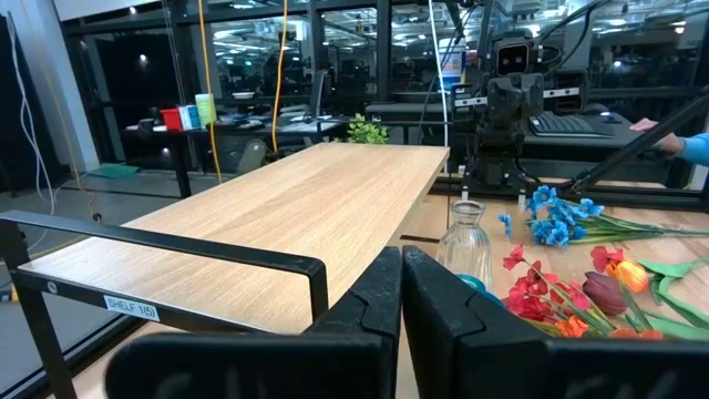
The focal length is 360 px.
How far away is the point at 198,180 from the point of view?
11.143 feet

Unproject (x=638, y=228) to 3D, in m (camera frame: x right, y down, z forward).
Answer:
(0.433, 0.040, 0.547)

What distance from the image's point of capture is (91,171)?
3.938 meters

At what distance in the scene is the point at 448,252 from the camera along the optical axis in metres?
0.393

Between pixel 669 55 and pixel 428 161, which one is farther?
pixel 669 55

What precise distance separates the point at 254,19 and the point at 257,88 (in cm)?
63.2

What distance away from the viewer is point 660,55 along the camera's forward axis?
2.855m

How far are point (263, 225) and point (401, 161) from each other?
216 mm

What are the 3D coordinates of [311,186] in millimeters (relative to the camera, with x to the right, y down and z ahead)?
(-44, -16, 341)

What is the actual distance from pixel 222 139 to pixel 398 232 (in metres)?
2.804

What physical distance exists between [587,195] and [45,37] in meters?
4.761

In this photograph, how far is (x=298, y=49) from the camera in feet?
11.321

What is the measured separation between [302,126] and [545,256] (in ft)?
6.254

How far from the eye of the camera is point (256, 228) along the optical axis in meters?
0.253

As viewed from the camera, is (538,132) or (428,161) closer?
(428,161)

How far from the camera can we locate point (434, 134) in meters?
1.084

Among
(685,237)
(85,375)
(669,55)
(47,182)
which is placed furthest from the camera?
(47,182)

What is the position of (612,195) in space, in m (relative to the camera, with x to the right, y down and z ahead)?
(0.478, -0.014, 0.668)

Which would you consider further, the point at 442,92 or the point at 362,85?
the point at 362,85

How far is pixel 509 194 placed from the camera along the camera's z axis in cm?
70.3

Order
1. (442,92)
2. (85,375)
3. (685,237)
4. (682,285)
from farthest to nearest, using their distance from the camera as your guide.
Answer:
(442,92)
(685,237)
(682,285)
(85,375)

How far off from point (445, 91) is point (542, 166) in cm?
33.8

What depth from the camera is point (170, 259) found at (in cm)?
21.8
